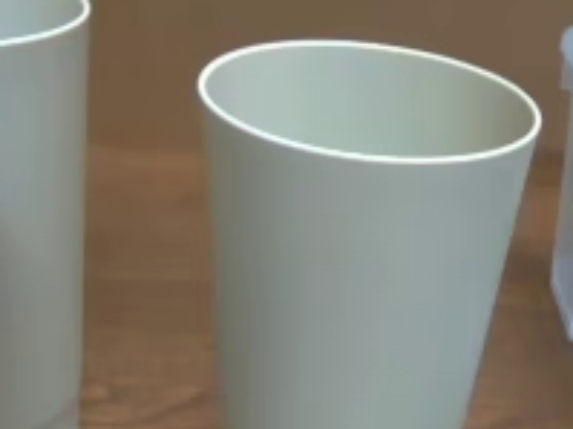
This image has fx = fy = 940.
closest to cam between the point at (459, 165) and the point at (21, 122)?
the point at (459, 165)

Estimate depth: the point at (257, 274). Use millimeters.
240 mm

Is it the point at (1, 277) or the point at (243, 10) that's farther from the camera?
the point at (243, 10)

What distance separates the point at (295, 358) from the camera? Use millimeters.
245 mm

Now find how far the point at (295, 358) is from the point at (243, 10). Use millimeters.
378 mm

I'd like the distance from the camera to the point at (90, 352). Use millimeters.
429 mm

What distance is there between the point at (90, 352) and the point at (1, 277)? Use millimeters.
137 mm

Quick check: how far is the point at (21, 122) from the point at (257, 274)? Use millimeters.
88 mm

